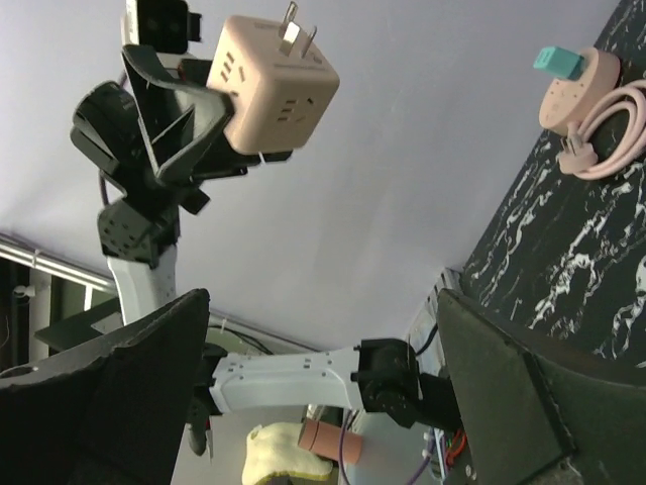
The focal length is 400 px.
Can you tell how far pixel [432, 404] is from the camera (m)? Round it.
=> About 0.47 meters
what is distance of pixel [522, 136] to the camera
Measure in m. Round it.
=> About 0.64 meters
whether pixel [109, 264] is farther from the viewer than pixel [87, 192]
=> No
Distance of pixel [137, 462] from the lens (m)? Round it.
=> About 0.09 meters
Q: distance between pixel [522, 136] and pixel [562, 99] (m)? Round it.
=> About 0.16 meters
